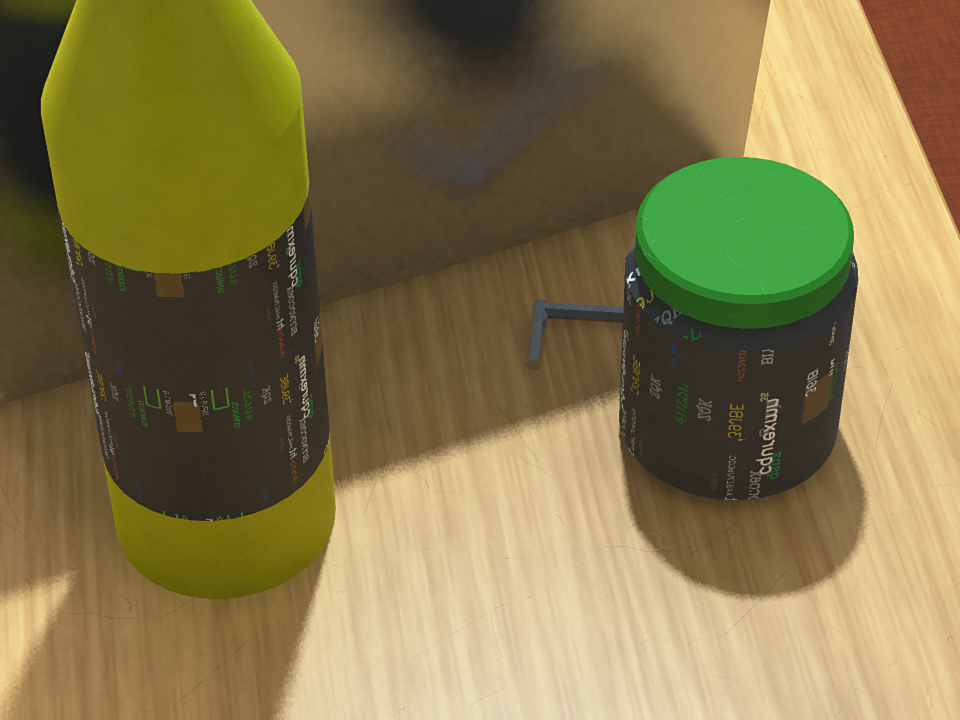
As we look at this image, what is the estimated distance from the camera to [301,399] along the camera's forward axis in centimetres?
78.0

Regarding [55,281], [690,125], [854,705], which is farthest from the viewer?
[690,125]

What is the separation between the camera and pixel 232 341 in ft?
2.428

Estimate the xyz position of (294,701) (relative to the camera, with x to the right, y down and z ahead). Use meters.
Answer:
(-0.060, 0.110, 0.793)

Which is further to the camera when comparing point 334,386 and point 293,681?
point 334,386

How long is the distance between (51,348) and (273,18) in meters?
0.157

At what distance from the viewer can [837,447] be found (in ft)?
2.847

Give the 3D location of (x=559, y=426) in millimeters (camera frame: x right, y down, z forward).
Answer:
(28, 24, 876)

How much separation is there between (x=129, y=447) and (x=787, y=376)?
21.4 cm

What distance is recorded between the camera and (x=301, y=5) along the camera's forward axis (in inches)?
31.34

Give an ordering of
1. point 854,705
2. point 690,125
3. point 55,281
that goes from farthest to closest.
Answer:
point 690,125
point 55,281
point 854,705

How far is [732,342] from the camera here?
0.791 metres

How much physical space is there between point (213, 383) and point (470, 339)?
17.7 centimetres

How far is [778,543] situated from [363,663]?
149 mm

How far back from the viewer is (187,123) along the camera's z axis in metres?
0.685

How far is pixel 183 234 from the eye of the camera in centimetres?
70.6

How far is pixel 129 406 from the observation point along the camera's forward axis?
76.5 cm

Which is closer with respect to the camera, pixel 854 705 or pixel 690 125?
pixel 854 705

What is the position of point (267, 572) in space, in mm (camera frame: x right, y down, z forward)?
(-71, 71, 819)

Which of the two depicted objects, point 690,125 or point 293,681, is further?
point 690,125

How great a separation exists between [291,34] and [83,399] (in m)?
0.169

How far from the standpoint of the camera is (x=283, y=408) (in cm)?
77.3

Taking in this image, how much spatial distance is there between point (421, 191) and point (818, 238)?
0.533 feet
